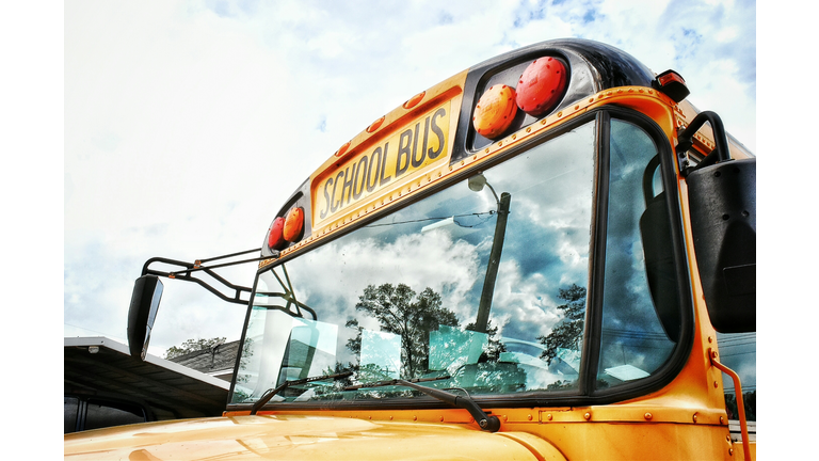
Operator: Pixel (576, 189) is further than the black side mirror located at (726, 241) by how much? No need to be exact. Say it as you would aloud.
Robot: One foot.
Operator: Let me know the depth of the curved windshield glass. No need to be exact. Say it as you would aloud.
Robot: Eight feet.
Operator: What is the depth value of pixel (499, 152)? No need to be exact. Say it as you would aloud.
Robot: Eight feet.
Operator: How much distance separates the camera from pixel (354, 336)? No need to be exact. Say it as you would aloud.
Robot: Nine feet.
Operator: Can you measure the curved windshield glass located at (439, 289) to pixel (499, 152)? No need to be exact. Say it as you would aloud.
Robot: Two feet.
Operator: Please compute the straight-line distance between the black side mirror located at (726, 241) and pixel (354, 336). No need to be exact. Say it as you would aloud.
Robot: Five feet.
